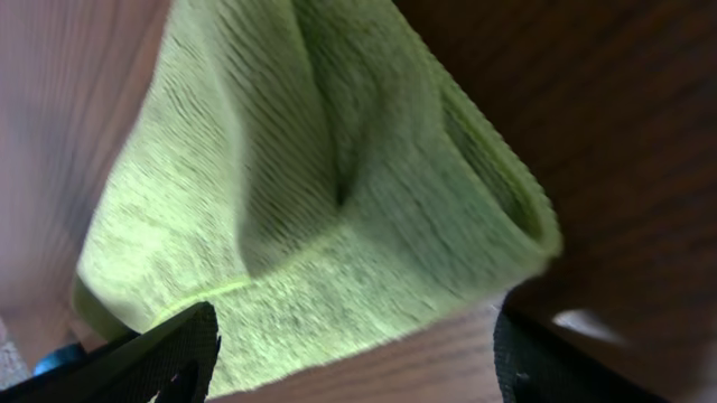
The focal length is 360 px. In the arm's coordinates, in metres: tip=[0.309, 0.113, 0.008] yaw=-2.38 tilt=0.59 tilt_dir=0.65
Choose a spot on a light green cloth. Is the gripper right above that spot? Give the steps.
Light green cloth: pixel (325, 203)
Spot straight below the gripper: (375, 311)
Error right in the image ≈ -0.015 m
Error up in the image ≈ 0.031 m
Image right, in the arm's axes = (cos(yaw), sin(yaw)) = (cos(-2.38), sin(-2.38)) = (-0.724, -0.690)
Image up, in the arm's axes = (-sin(yaw), cos(yaw)) = (0.690, -0.724)
Move = error right · image right + error up · image up = -0.015 · (-0.724, -0.690) + 0.031 · (0.690, -0.724) = (0.032, -0.012) m
New position = tip + move = (0.309, 0.113) + (0.032, -0.012) = (0.341, 0.101) m
Distance to move = √(0.032² + (-0.012)²) = 0.034 m
Lined up (within 0.02 m)? 0.034 ≥ 0.02, so no
